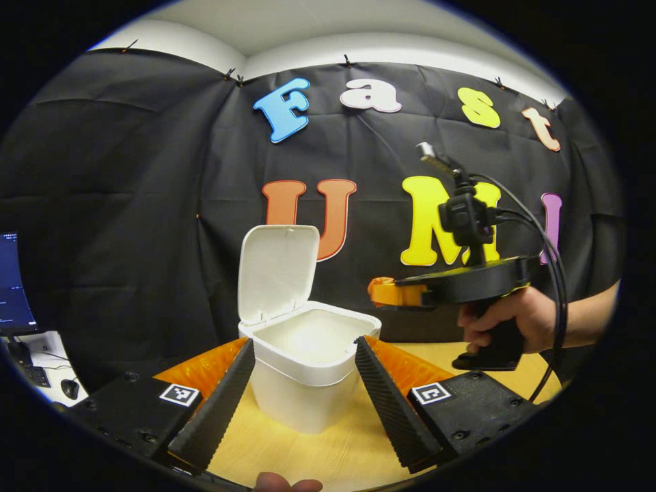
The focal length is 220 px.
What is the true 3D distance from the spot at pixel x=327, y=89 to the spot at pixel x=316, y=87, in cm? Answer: 5.5 centimetres
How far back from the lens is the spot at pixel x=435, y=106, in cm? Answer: 58.6 centimetres
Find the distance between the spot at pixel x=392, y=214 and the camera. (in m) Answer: 0.621 metres
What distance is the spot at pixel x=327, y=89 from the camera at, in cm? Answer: 66.7 centimetres
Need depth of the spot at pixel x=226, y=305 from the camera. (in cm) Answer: 72.8 centimetres
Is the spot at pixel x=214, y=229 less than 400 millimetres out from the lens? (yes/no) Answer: no
